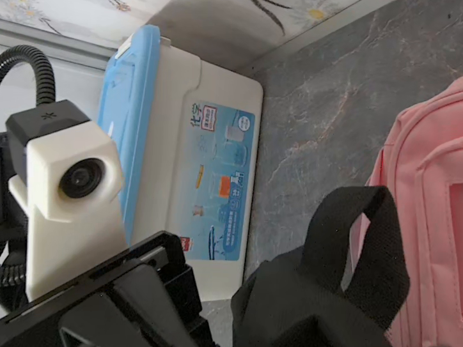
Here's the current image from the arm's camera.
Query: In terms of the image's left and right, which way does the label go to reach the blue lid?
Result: Left
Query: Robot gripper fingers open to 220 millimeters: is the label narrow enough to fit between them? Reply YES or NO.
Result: YES
